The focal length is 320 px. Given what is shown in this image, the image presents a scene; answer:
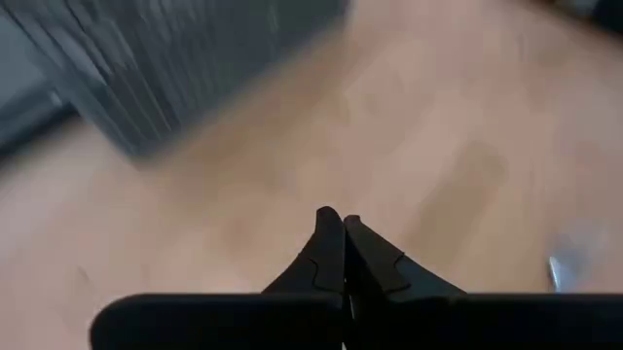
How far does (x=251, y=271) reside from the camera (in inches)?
9.78

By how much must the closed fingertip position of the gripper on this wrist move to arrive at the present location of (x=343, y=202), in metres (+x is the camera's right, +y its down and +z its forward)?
(0.016, 0.003, 0.173)

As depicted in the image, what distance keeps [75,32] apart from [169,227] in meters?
0.150

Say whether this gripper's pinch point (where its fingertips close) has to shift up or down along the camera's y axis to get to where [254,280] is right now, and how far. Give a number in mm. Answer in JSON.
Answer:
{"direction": "down", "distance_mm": 61}

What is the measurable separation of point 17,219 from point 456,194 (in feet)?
1.234

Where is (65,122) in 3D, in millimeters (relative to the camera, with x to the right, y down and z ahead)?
(-236, -53, 297)

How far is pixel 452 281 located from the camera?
0.845 feet

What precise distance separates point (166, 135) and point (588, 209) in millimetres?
398

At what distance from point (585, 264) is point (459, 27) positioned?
0.309m

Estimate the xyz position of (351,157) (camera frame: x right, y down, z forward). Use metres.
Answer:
(0.036, -0.019, 0.305)

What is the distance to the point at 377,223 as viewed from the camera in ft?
0.905

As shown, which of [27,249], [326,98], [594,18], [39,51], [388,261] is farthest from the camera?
[594,18]

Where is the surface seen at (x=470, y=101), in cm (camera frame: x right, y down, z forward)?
(17.5, -8.6, 35.1)

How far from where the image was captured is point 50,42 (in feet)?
0.546

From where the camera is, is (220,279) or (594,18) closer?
(220,279)

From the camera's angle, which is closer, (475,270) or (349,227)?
(349,227)

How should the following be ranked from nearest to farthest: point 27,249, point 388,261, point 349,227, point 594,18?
point 388,261 → point 349,227 → point 27,249 → point 594,18

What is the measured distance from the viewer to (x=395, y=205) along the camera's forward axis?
285 mm

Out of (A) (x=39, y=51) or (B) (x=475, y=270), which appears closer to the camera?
(A) (x=39, y=51)

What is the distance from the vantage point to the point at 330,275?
0.065 meters

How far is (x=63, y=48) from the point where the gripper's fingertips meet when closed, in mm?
182

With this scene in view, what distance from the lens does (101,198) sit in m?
0.266

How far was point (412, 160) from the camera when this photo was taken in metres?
0.309

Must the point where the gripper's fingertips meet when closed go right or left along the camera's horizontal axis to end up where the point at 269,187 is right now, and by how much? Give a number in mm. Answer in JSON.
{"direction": "left", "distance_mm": 50}

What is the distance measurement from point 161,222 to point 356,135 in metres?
0.196

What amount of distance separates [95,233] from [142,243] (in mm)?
39

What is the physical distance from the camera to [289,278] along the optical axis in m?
0.065
